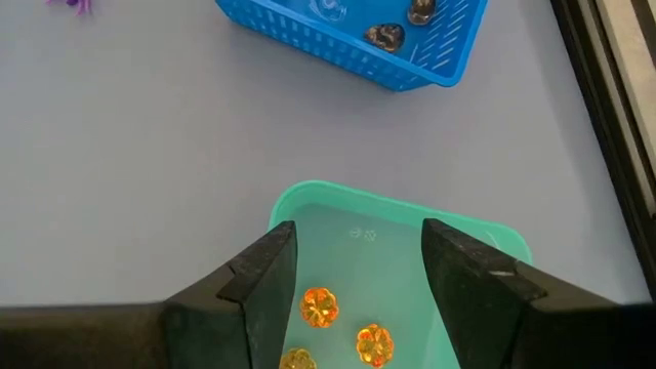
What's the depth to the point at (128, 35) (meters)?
Roughly 0.206 meters.
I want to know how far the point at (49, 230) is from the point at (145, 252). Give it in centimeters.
I'd say 5.5 centimeters.
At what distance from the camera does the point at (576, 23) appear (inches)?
It's 9.3 inches away.
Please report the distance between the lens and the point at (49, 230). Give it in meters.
That's 0.192 meters.
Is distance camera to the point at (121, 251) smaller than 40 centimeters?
Yes
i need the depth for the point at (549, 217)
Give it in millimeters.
I'd say 232 millimeters.
